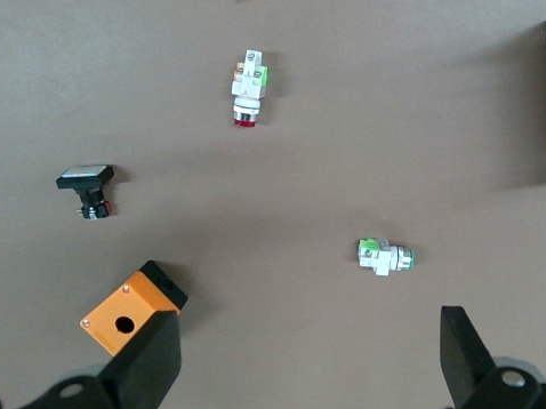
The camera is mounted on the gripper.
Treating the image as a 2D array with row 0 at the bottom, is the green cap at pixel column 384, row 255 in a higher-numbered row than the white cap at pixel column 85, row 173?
No.
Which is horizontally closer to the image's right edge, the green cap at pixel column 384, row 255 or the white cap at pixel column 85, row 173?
The green cap.
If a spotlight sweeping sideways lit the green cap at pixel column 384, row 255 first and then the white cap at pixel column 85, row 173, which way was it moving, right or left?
Left.
